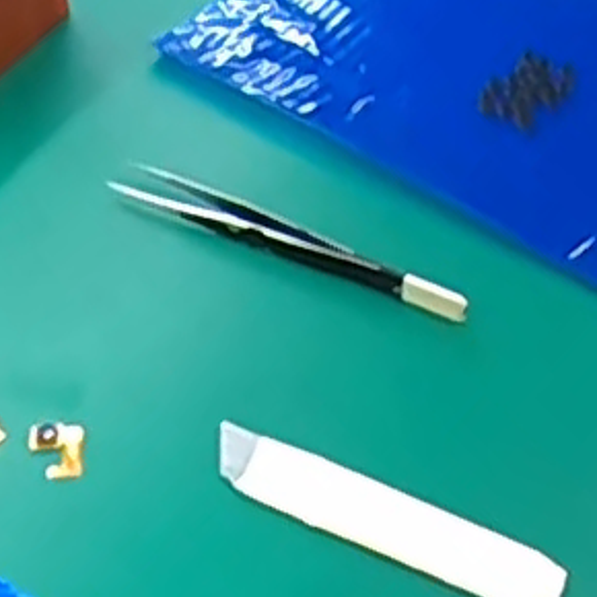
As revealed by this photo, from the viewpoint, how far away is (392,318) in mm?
372

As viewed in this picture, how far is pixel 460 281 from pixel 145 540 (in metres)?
0.127

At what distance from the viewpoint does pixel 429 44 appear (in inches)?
18.02

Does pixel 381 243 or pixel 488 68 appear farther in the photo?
pixel 488 68

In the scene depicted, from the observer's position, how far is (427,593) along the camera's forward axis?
31.4cm

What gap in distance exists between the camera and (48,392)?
13.97 inches

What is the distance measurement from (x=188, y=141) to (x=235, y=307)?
0.262 ft

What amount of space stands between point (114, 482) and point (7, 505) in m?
0.029

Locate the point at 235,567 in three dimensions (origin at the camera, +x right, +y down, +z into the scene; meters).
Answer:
(-0.016, 0.072, 0.321)

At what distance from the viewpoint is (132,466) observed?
340mm

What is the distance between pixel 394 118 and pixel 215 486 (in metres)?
0.164

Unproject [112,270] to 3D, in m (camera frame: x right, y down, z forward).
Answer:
(-0.059, -0.009, 0.383)

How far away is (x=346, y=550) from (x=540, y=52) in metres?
0.226

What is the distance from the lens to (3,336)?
36.7 cm

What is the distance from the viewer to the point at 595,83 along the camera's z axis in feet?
1.452

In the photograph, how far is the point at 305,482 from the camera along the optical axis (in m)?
0.334

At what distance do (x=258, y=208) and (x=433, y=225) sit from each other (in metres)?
0.059

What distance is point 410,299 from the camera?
14.69 inches

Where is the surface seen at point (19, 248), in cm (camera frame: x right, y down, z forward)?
(-9.0, -1.7, 38.9)

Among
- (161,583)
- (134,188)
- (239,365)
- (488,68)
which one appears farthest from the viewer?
(488,68)

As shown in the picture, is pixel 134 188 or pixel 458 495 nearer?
pixel 458 495

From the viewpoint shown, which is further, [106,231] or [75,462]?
[106,231]

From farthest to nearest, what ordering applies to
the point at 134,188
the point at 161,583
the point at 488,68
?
1. the point at 488,68
2. the point at 134,188
3. the point at 161,583
